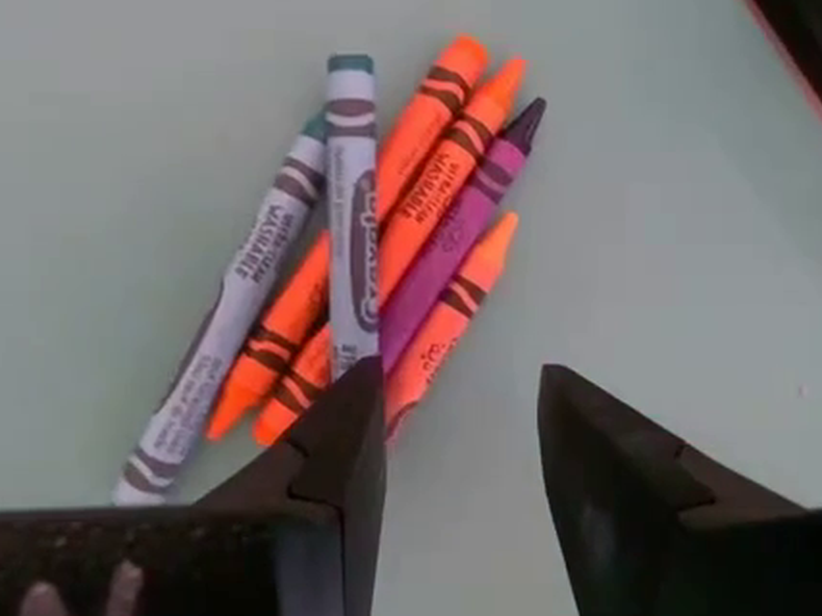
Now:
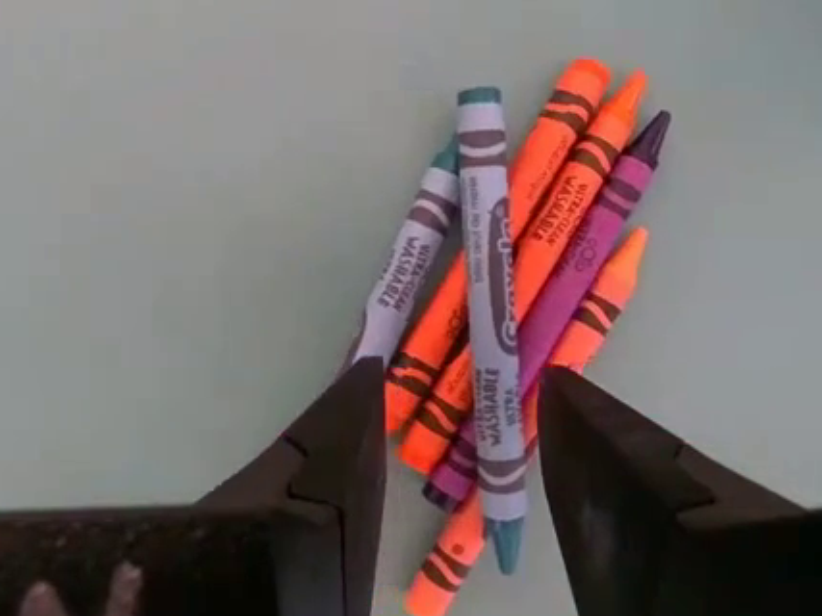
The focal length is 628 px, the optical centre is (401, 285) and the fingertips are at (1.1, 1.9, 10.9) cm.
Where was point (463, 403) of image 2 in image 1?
[321, 380]
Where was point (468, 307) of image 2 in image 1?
[329, 281]
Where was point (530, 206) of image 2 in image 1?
[401, 183]
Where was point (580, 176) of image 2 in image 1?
[452, 155]
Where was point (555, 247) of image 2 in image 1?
[424, 225]
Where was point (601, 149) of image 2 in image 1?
[475, 129]
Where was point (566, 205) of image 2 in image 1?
[437, 183]
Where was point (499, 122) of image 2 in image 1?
[370, 92]
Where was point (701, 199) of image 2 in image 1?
[571, 189]
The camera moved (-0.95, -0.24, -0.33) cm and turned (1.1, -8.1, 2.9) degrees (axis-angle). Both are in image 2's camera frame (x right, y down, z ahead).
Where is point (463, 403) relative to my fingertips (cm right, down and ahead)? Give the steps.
Same point in image 1: (321, 380)
Lens distortion: small
With the camera's turn undone = (321, 380) rotated by (-1.1, 8.1, -2.9) degrees = (415, 393)
Parallax in x = 415 - 463 = -48 px
Pixels from centre = 415 - 401 = 14 px
Depth = (focal length * move right - pixels from centre * move ahead) / parallax = (628 * (-0.95) - 14 * (-0.33)) / (-48) = (-596.6 - (-4.62)) / (-48) = -591.98 / (-48) = 12.3 cm
Right of the camera = (x - centre x) * depth / focal length = (463 - 401) * 12.3 / 628 = 1.2 cm
Down from the camera = (y - centre y) * depth / focal length = (403 - 285) * 12.3 / 628 = 2.3 cm
Offset = (right, down, depth) - fingertips = (1.2, 2.3, 12.3) - (1.1, 1.9, 10.9) = (0.1, 0.4, 1.4) cm
Between the fingers? maybe
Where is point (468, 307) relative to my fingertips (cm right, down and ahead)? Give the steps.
Same point in image 1: (329, 281)
Lens distortion: small
With the camera's turn undone = (329, 281) rotated by (-1.1, 8.1, -2.9) degrees = (418, 294)
Parallax in x = 418 - 468 = -50 px
Pixels from centre = 418 - 401 = 17 px
Depth = (focal length * move right - pixels from centre * move ahead) / parallax = (628 * (-0.95) - 17 * (-0.33)) / (-50) = (-596.6 - (-5.61)) / (-50) = -590.99 / (-50) = 11.8 cm
Right of the camera = (x - centre x) * depth / focal length = (468 - 401) * 11.8 / 628 = 1.3 cm
Down from the camera = (y - centre y) * depth / focal length = (307 - 285) * 11.8 / 628 = 0.4 cm
Offset = (right, down, depth) - fingertips = (1.3, 0.4, 11.8) - (1.1, 1.9, 10.9) = (0.2, -1.5, 0.9) cm
Between the fingers? maybe
